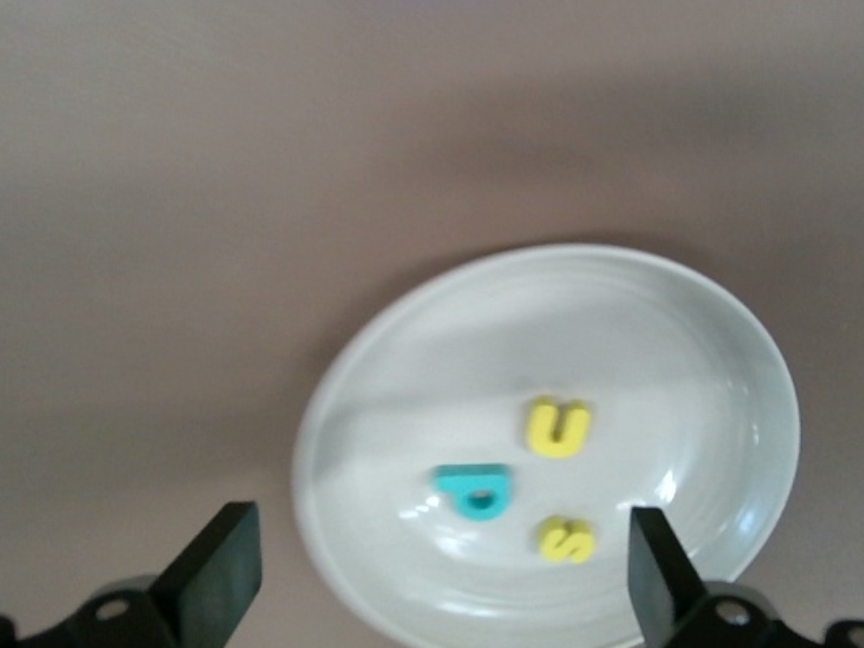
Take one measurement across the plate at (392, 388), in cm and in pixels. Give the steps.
Actual size ≈ 19.8 cm
Opposite edges: (338, 598), (749, 313)
Size in the image = √((749 − 338)² + (598 − 313)²) = 500 px
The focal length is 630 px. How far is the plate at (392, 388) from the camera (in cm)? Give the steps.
Depth = focal length × actual size ÷ size in the image = 630 × 19.8 ÷ 500 = 24.9 cm
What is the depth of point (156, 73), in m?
0.205
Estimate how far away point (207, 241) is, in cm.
22.6
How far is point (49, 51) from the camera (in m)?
0.200
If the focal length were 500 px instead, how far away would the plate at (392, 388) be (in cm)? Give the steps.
Depth = focal length × actual size ÷ size in the image = 500 × 19.8 ÷ 500 = 19.8 cm
